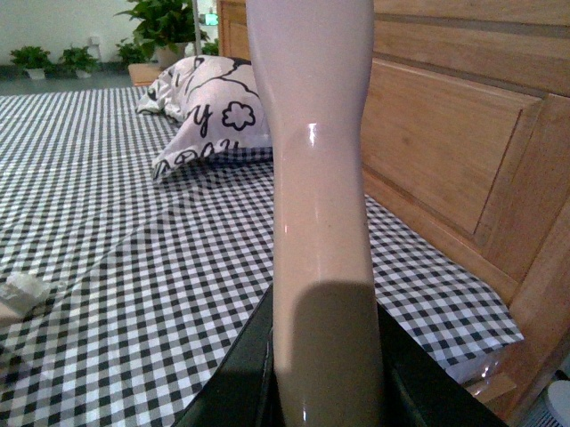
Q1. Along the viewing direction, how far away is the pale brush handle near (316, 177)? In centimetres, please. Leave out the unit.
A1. 8.6

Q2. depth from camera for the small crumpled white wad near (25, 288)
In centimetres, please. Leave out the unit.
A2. 42.4

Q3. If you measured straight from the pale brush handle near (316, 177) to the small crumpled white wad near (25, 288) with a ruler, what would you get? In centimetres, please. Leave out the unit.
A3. 47.6

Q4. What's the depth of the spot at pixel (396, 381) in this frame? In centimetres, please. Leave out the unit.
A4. 6.6

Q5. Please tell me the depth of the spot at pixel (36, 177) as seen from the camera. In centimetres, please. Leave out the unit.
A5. 74.6

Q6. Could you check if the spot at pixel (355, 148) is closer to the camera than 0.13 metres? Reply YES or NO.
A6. YES

